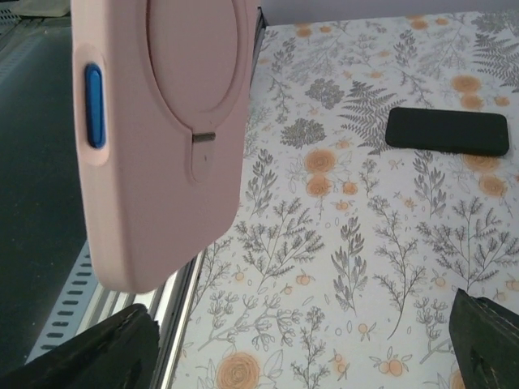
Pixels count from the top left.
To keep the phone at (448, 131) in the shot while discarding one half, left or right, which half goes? Left.
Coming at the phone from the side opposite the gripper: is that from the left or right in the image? Right.
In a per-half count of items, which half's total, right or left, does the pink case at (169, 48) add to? Left.
